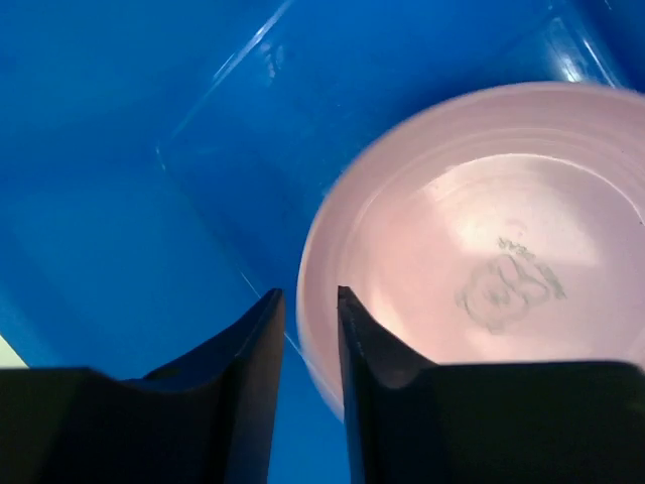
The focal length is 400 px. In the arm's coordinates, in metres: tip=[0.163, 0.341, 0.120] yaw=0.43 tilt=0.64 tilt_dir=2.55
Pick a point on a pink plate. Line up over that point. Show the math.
Pink plate: at (485, 231)
Spot straight below the gripper: (360, 241)
Error right in the picture ≈ 0.061 m
Error up in the picture ≈ 0.010 m
Picture right, in the arm's axes = (cos(yaw), sin(yaw)) = (cos(0.43), sin(0.43)) = (0.909, 0.417)
Picture up, in the arm's axes = (-sin(yaw), cos(yaw)) = (-0.417, 0.909)
Move = error right · picture right + error up · picture up = 0.061 · (0.909, 0.417) + 0.010 · (-0.417, 0.909) = (0.051, 0.035) m
Goal = tip + move = (0.163, 0.341) + (0.051, 0.035) = (0.214, 0.376) m
Length of the move = √(0.051² + 0.035²) = 0.062 m
Lined up before moving (within 0.02 m)? 0.062 ≥ 0.02, so no
